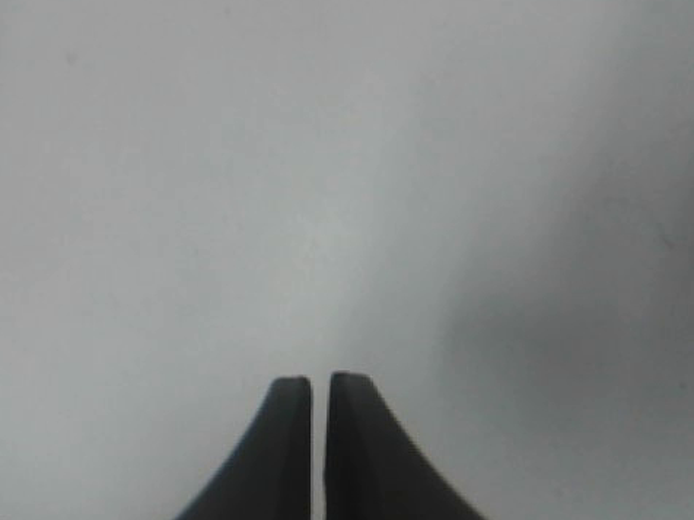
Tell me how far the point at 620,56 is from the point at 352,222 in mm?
77

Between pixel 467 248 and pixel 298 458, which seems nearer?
pixel 298 458

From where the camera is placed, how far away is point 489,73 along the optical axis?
18.5cm

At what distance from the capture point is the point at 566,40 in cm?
18.0

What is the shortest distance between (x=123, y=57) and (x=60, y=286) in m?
0.071

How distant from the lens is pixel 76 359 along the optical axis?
22.1cm

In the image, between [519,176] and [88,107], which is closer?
[519,176]

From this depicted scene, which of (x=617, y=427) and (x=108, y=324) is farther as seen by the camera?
(x=108, y=324)

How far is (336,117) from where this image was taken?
0.194 meters

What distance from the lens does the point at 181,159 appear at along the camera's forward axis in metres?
0.205

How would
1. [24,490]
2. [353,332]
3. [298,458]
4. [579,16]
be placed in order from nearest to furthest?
1. [298,458]
2. [579,16]
3. [353,332]
4. [24,490]

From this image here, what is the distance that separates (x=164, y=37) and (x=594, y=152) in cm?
11.9

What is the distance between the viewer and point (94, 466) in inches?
8.82

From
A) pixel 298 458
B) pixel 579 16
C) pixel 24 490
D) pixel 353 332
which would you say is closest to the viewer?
pixel 298 458

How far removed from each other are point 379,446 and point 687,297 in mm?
118

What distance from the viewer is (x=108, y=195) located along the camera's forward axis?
21.2 centimetres

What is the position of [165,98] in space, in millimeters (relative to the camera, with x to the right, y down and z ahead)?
(-52, -46, 204)

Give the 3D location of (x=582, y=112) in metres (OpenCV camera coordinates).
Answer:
(0.057, -0.036, 0.181)

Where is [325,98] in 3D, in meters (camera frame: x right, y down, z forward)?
(-0.006, -0.043, 0.194)

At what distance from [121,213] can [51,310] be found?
0.130ft

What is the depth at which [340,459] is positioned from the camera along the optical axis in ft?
0.322

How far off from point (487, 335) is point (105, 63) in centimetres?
13.2

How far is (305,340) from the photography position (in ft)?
0.666
